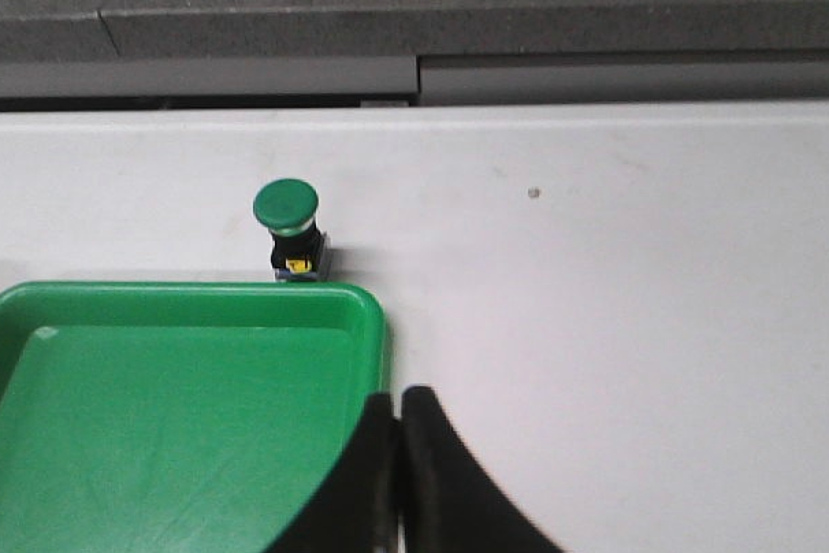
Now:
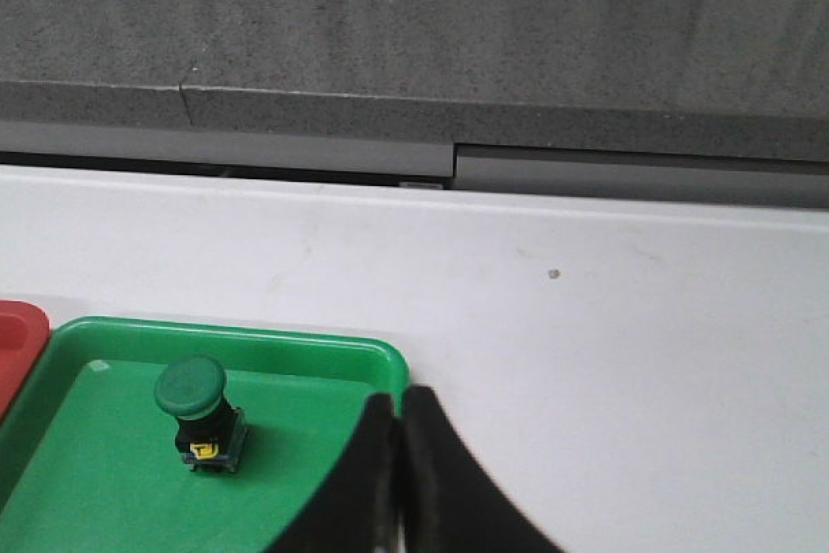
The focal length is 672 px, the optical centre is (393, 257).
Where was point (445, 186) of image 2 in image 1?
[410, 103]
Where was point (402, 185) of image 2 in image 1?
[363, 105]
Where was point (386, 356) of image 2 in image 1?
[359, 301]
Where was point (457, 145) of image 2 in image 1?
[420, 57]
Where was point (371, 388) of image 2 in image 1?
[347, 337]
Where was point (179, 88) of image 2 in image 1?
[99, 15]
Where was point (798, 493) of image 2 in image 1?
[799, 409]
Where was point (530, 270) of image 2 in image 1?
[508, 190]
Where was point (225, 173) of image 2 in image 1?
[166, 105]
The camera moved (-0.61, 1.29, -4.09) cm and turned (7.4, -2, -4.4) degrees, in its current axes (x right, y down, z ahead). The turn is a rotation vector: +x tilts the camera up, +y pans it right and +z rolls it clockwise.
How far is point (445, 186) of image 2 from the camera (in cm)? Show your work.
Same point in image 1: (410, 103)
Lens distortion: small
With the camera's turn undone = (410, 103) rotated by (-7.4, 2, 4.4) degrees = (441, 195)
Shift in y = 195 - 186 = 9 px, too small to triangulate
Estimated depth ≈ 61.2 cm
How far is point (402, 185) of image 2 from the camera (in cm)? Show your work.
Same point in image 1: (363, 105)
Lens distortion: small
With the camera's turn undone = (363, 105) rotated by (-7.4, 2, 4.4) degrees = (395, 193)
Shift in y = 193 - 185 = 8 px, too small to triangulate
Estimated depth ≈ 61.5 cm
